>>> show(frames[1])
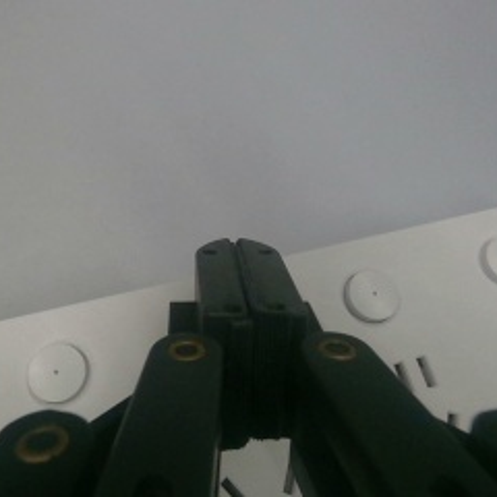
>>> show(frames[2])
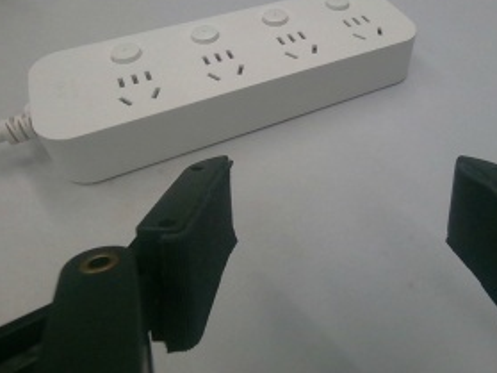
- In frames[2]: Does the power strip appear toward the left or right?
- Left.
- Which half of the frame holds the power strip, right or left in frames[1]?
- Right.
